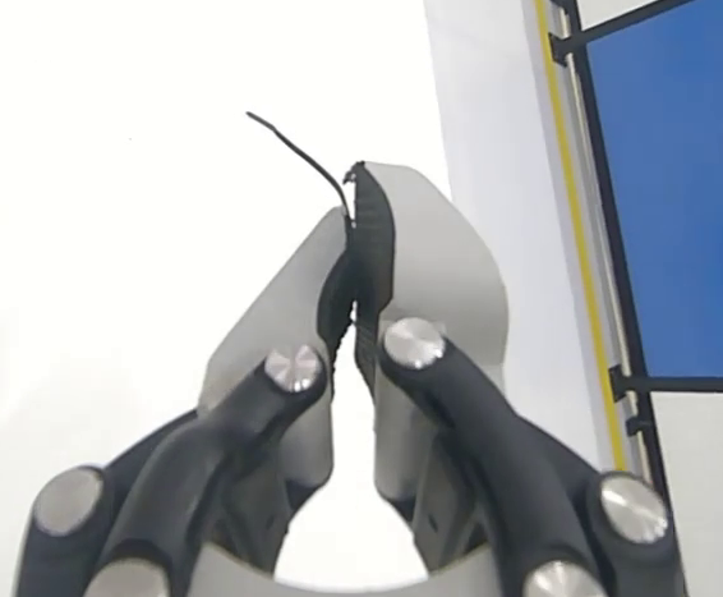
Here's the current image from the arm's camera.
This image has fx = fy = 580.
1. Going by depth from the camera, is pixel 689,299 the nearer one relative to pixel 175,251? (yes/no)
No.
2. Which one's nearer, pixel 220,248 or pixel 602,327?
Pixel 220,248.
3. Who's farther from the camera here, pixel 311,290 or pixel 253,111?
Pixel 253,111.
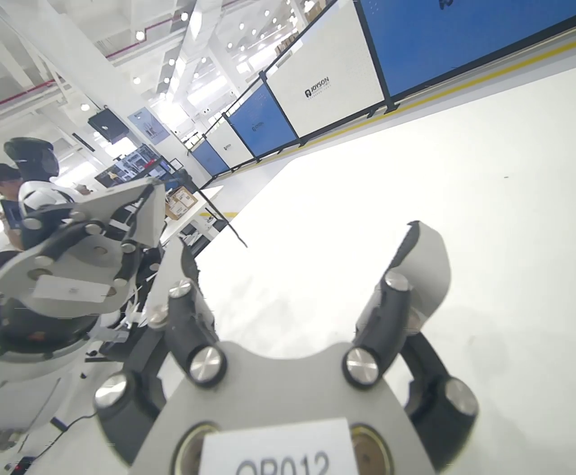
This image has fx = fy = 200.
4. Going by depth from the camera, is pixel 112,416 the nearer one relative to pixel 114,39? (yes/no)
Yes.
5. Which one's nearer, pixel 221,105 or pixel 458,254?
Pixel 458,254.
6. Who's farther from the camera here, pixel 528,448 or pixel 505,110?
Pixel 505,110.
